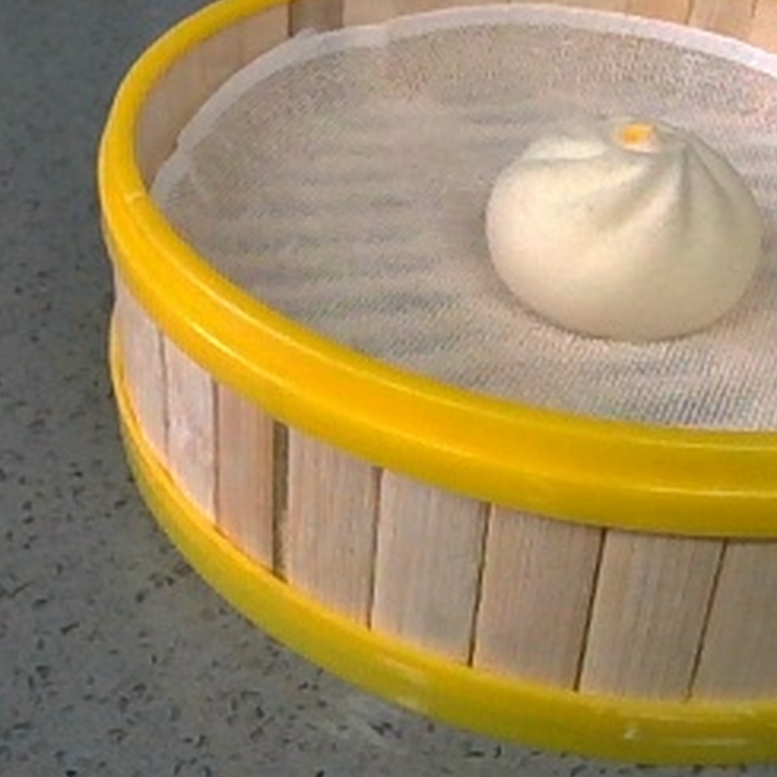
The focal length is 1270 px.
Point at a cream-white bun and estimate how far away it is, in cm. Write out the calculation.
Pixel: (626, 229)
Edge pixels: (486, 231), (762, 231)
Size in the image = 762 − 486 = 276 px
Physical size ≈ 5.8 cm
Depth = focal length × physical size / size in the image = 1270 × 5.8 / 276 = 26.7 cm
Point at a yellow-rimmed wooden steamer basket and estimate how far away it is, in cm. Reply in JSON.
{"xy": [626, 581], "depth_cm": 18.7}
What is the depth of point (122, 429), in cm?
26.4
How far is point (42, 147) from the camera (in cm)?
38.6
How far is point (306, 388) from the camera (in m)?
0.193
